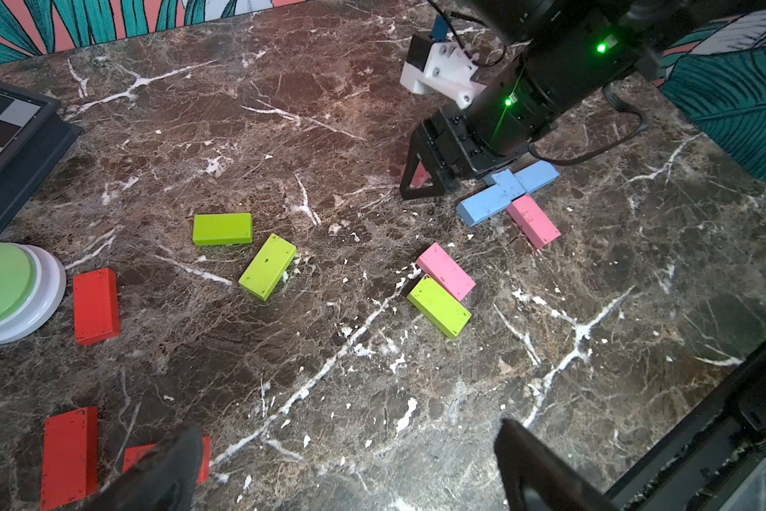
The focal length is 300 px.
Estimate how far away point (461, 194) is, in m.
0.389
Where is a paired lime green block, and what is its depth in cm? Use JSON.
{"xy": [220, 229], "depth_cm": 31.9}
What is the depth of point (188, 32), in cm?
44.5
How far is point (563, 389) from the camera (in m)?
0.309
